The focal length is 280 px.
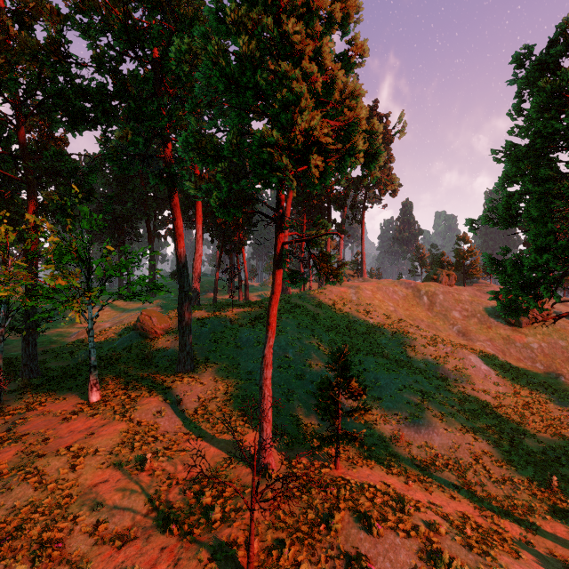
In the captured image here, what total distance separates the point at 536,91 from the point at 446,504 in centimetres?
2068

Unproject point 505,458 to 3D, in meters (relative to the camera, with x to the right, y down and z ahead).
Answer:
(14.43, 11.35, 18.58)

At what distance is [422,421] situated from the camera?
66.9ft

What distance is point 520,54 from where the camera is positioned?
1306 centimetres

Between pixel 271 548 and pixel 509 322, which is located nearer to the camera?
pixel 271 548

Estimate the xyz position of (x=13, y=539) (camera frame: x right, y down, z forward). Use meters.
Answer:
(-8.77, 8.25, 9.22)

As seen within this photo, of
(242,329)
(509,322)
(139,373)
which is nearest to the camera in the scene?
(139,373)

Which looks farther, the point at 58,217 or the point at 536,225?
the point at 58,217

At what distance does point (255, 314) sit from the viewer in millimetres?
29406

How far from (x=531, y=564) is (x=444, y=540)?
4689 millimetres

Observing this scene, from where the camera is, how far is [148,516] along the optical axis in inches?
410

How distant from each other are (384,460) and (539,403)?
18812 millimetres

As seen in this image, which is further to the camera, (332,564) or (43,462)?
(43,462)

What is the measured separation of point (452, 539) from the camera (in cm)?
1044

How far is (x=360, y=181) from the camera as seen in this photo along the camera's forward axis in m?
52.6

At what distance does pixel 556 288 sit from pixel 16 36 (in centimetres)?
3430

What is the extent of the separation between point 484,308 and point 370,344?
21444mm

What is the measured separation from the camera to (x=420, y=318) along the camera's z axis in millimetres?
38594

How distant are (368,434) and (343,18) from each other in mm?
22241

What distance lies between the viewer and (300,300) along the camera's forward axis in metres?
35.4

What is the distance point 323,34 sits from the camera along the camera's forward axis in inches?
453

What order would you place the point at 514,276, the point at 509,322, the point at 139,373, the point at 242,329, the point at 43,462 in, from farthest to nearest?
the point at 509,322 → the point at 242,329 → the point at 139,373 → the point at 514,276 → the point at 43,462

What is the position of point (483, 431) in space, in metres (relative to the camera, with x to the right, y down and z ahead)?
(14.39, 10.66, 20.61)
